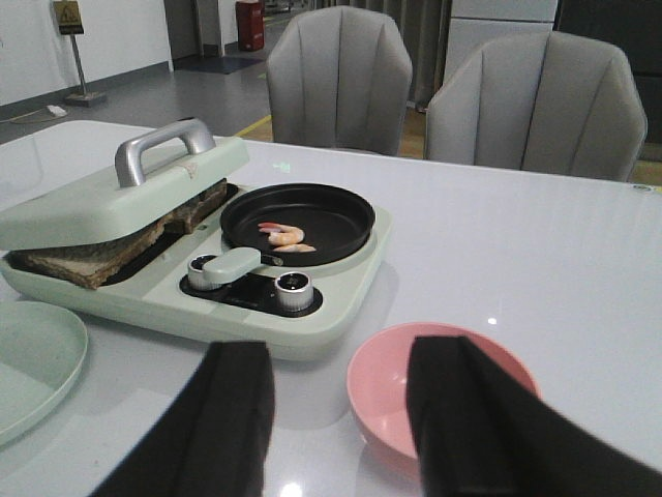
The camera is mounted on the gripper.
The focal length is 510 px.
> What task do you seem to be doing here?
Handling food at a tabletop cooker
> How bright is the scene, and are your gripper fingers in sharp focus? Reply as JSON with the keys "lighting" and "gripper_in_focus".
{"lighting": "bright", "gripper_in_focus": false}
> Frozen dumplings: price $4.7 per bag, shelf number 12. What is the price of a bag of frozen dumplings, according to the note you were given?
$4.7 per bag
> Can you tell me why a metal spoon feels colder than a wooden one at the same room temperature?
Metal conducts heat away from your skin faster than wood does.
> Is the camera closer to the surface at [536, 169] than to the round black pan located at [298, 220]?
No.
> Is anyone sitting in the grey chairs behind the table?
No, the chairs are empty.
